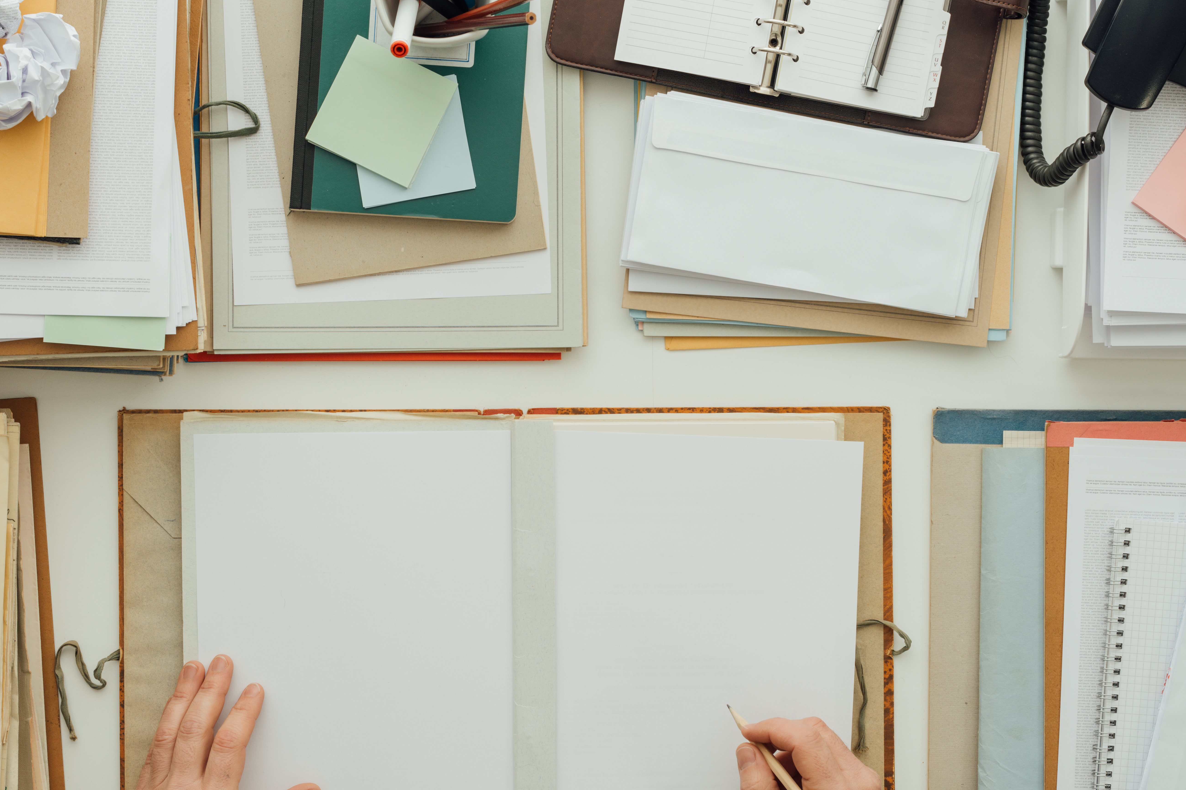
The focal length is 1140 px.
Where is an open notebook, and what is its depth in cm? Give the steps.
Pixel: (520, 636)
Endpoints: (185, 641), (849, 631)
Span in the image = √((849 − 185)² + (641 − 631)²) = 664 px
Actual span ≈ 42.2 cm
Depth = focal length × actual span / span in the image = 1140 × 42.2 / 664 = 72.5 cm
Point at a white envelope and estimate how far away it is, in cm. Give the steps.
Pixel: (805, 205)
Endpoints: (633, 175), (981, 232)
Span in the image = √((981 − 633)² + (232 − 175)²) = 353 px
Actual span ≈ 21.9 cm
Depth = focal length × actual span / span in the image = 1140 × 21.9 / 353 = 70.7 cm
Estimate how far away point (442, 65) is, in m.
0.70
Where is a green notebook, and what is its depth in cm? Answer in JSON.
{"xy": [476, 84], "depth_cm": 70.8}
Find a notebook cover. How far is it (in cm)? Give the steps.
Pixel: (167, 602)
Endpoints: (120, 575), (889, 636)
Span in the image = √((889 − 120)² + (636 − 575)²) = 771 px
Actual span ≈ 49.8 cm
Depth = focal length × actual span / span in the image = 1140 × 49.8 / 771 = 73.6 cm
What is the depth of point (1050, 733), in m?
0.73
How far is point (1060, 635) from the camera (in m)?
0.72
